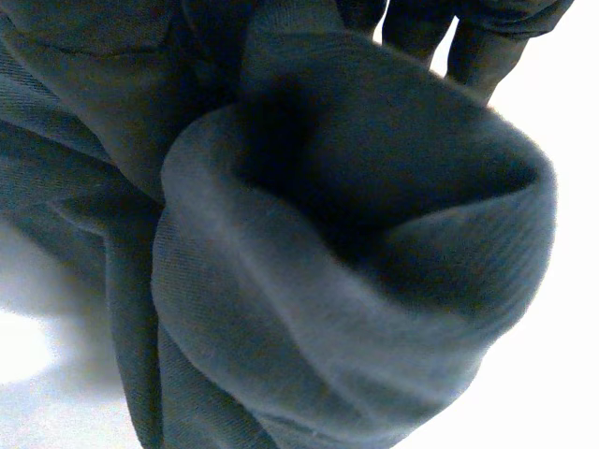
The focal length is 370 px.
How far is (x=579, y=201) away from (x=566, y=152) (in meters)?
0.071

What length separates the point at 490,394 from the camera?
1.721 feet

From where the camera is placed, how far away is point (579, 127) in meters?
0.512

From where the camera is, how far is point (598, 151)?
0.500 metres

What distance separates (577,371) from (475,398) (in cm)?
14.8

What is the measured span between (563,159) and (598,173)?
4.4 cm

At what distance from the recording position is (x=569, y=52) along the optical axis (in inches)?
20.68

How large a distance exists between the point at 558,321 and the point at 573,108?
0.985ft

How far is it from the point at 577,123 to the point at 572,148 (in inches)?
1.39

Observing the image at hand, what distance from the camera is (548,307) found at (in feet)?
1.664

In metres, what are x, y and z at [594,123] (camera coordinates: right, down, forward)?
(0.412, -0.136, 0.505)

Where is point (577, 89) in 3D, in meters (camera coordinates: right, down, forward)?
(0.398, -0.187, 0.517)

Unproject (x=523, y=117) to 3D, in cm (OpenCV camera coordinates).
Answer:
(33.7, -15.4, 54.1)

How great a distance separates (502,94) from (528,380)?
41.9 cm

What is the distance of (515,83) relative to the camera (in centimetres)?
55.1

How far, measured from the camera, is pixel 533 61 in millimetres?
543

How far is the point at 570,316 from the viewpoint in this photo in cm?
49.6

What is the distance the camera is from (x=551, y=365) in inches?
19.68
